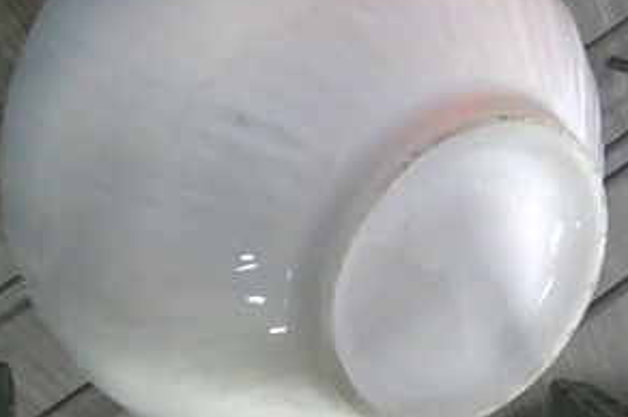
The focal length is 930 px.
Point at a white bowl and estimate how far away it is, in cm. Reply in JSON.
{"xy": [297, 173], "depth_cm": 13.2}
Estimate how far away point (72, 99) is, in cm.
14.6
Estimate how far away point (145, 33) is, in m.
0.141
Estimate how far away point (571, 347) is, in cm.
31.3
